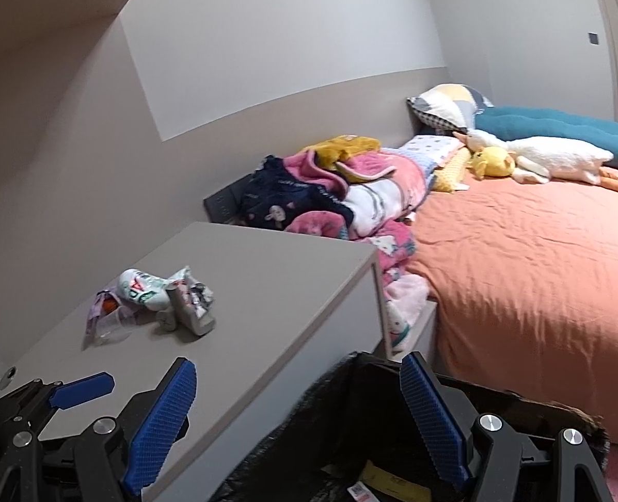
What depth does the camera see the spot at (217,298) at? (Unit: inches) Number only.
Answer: 17.3
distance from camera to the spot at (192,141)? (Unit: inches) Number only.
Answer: 28.4
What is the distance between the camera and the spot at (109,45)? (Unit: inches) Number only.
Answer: 19.3
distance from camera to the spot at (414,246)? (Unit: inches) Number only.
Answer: 32.7
